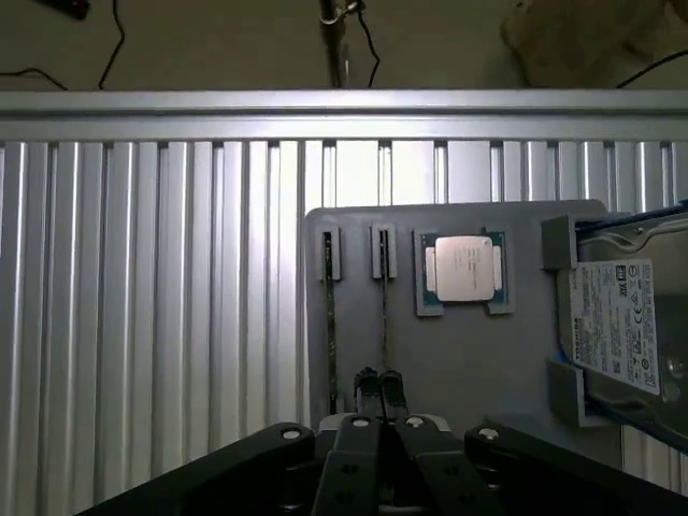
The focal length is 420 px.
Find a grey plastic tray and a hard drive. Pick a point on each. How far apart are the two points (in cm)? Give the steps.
Grey plastic tray: pixel (471, 366), depth ≈ 28.4 cm
Hard drive: pixel (625, 292), depth ≈ 20.7 cm
Offset across the image ≈ 7.6 cm
Depth offset = 28.4 − 20.7 = 7.7 cm
Straight-line distance = √(offset across the image² + depth offset²) = √(7.6² + 7.7²) = 10.8 cm
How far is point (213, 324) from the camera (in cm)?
29.8
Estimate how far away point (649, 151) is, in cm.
29.8
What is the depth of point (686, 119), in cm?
29.8
